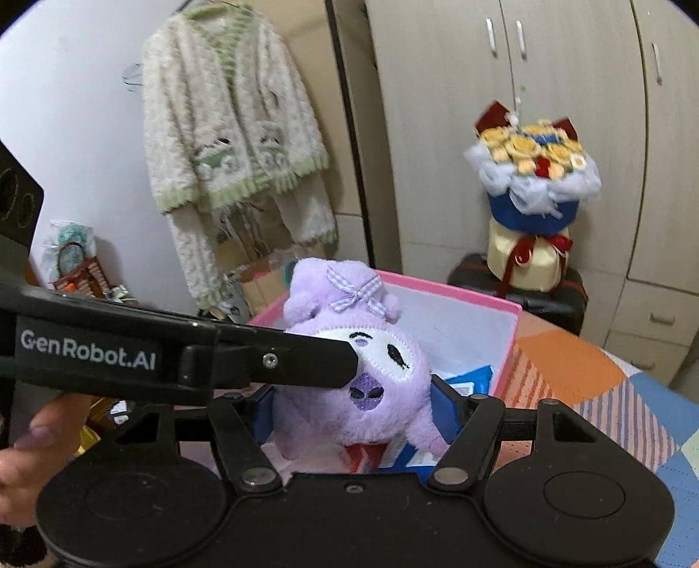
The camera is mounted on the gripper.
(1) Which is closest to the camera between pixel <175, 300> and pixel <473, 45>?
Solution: pixel <473, 45>
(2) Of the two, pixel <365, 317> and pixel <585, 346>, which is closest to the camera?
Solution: pixel <365, 317>
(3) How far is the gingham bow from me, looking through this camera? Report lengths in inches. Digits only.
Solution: 5.7
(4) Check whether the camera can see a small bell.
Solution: No.
